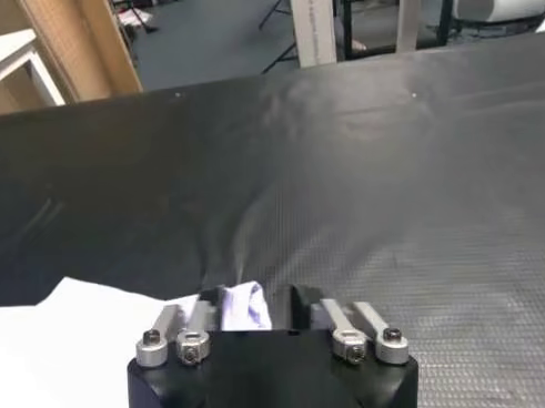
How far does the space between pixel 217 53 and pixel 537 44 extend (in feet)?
8.680

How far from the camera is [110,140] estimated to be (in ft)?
1.391

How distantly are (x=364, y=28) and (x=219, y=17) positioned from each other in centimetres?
153.7

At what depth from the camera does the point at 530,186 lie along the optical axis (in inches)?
10.58

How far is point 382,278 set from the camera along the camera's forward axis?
23.4 cm

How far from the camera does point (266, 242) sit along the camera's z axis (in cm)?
27.1

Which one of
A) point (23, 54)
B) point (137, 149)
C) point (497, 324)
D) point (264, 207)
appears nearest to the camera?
point (497, 324)

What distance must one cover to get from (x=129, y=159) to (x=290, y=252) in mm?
225

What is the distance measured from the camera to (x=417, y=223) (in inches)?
10.29

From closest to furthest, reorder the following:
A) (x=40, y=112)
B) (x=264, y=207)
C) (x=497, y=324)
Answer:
(x=497, y=324)
(x=264, y=207)
(x=40, y=112)

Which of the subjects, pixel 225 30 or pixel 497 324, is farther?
pixel 225 30

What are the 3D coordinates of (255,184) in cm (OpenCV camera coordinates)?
(-1.5, -1.7, 32.0)

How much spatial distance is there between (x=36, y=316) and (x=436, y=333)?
0.850 feet

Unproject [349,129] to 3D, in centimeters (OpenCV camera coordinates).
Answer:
(7.1, -7.1, 35.4)

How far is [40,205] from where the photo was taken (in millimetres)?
354

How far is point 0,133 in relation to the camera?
19.53 inches

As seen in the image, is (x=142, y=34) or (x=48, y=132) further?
(x=142, y=34)

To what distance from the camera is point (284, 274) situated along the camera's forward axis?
248 mm

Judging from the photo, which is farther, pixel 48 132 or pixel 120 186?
pixel 48 132

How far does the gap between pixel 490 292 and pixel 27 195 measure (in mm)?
423

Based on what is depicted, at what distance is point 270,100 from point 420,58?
174mm

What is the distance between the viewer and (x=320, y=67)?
45.8cm

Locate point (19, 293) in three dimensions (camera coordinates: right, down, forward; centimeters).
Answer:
(-20.3, 7.2, 27.3)
